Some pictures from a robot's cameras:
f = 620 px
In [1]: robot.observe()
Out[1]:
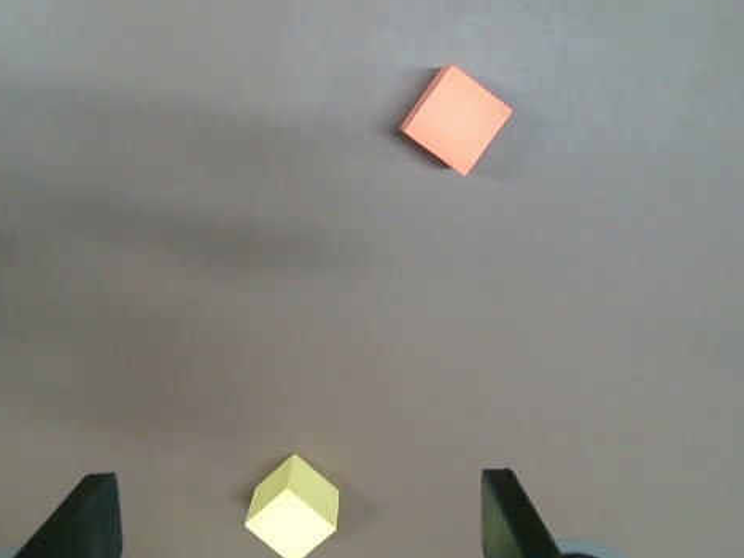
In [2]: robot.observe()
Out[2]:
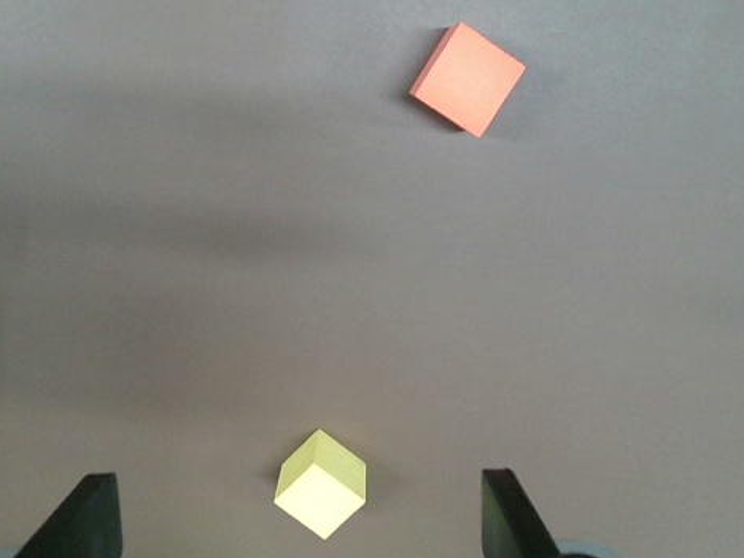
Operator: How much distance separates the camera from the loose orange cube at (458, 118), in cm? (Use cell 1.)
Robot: roughly 47.1 cm
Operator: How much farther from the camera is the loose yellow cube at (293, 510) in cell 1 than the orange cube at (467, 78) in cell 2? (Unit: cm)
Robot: 11.1 cm
